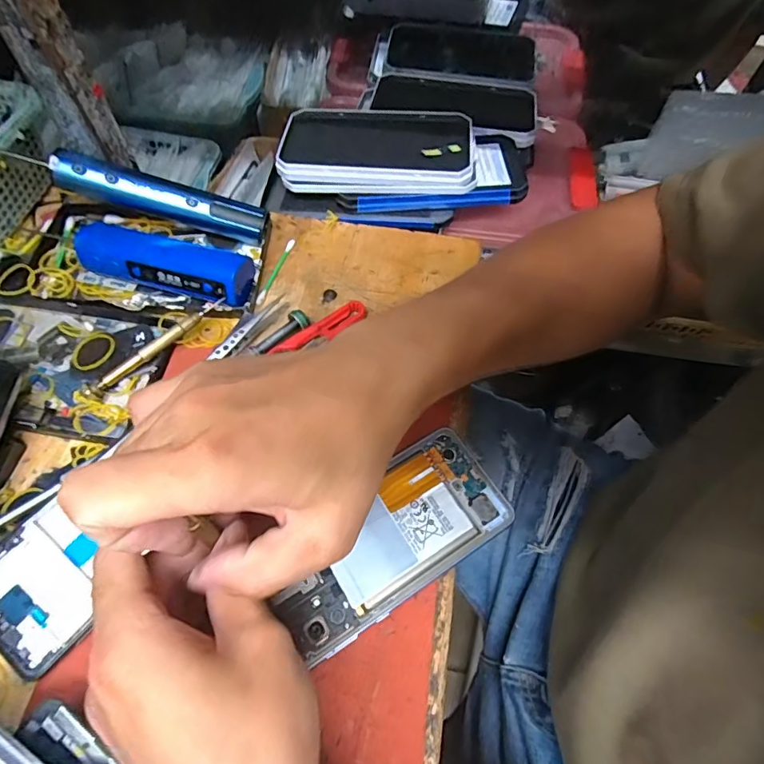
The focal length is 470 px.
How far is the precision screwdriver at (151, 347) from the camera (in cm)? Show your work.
Edge pixels: (92, 393), (222, 299)
Physical size across the line of sight ~ 11.2 cm
Size in pixels = sqrt((222 - 92)**2 + (393 - 299)**2) = 160 px
Distance from the camera = focal length * physical size / size in pixels = 470 * 11.2 / 160 = 32.9 cm
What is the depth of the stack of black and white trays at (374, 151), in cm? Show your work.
Edge pixels: (277, 150), (474, 155)
Physical size across the line of sight ~ 18.5 cm
Size in pixels = sqrt((474 - 277)**2 + (155 - 150)**2) = 197 px
Distance from the camera = focal length * physical size / size in pixels = 470 * 18.5 / 197 = 44.1 cm
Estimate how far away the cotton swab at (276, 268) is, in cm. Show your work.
Edge pixels: (294, 238), (257, 305)
Physical size across the line of sight ~ 6.3 cm
Size in pixels = sqrt((294 - 257)**2 + (305 - 238)**2) = 77 px
Distance from the camera = focal length * physical size / size in pixels = 470 * 6.3 / 77 = 38.5 cm
